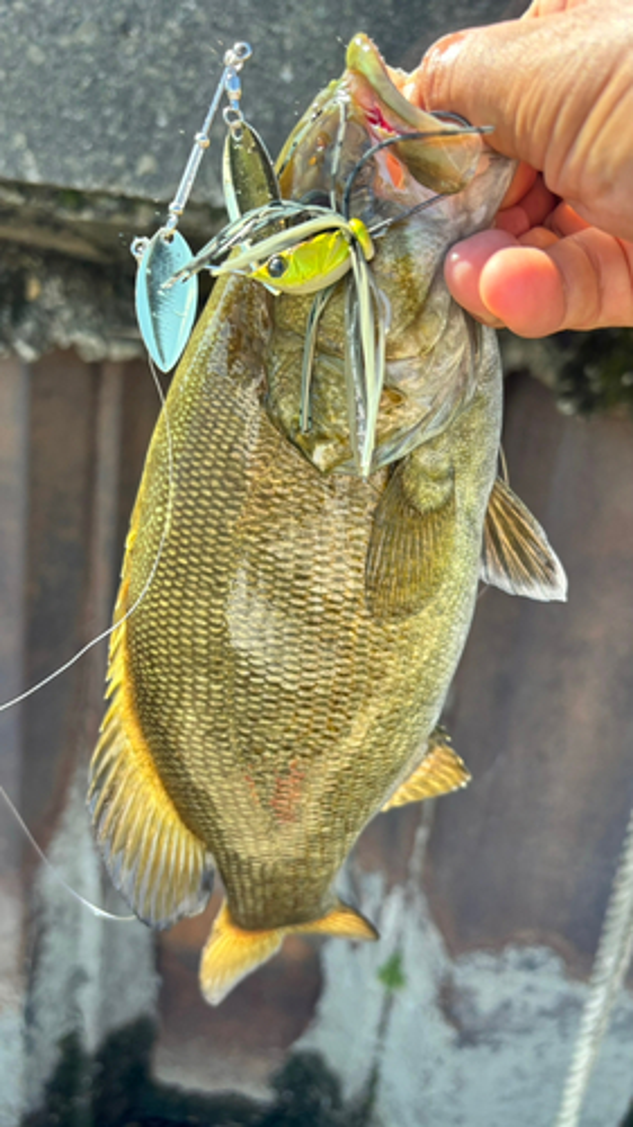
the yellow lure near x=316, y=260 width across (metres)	0.018
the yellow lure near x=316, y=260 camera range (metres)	0.354
